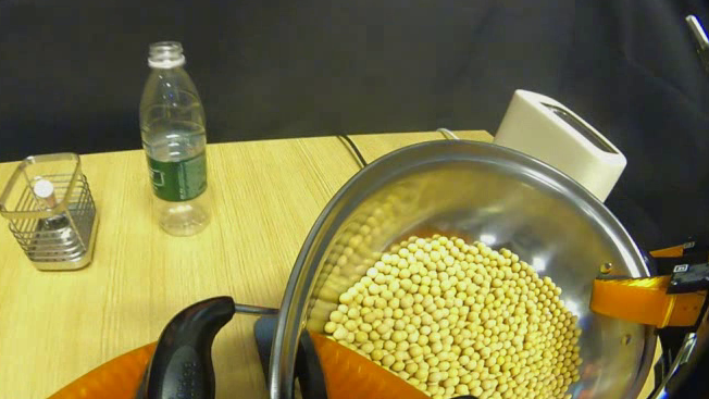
Q: Estimate the camera's range to the point at (343,257). Round it.
A: About 7 inches.
Q: How far do you reckon the point at (370,254) is from the point at (367,397)? Round it.
A: About 5 inches.
Q: camera to the point at (370,254) longer than camera to the point at (284,340)? Yes or no?
A: Yes.
